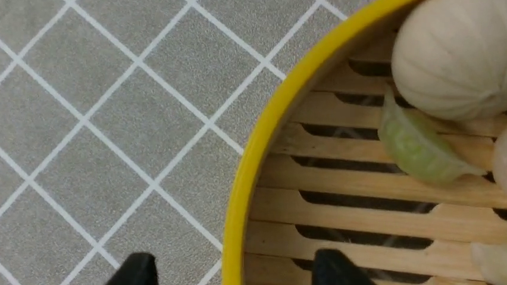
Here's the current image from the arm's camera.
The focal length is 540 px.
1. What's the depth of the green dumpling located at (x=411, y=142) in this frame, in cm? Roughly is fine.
20cm
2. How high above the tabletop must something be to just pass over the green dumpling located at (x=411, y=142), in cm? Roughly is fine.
5cm
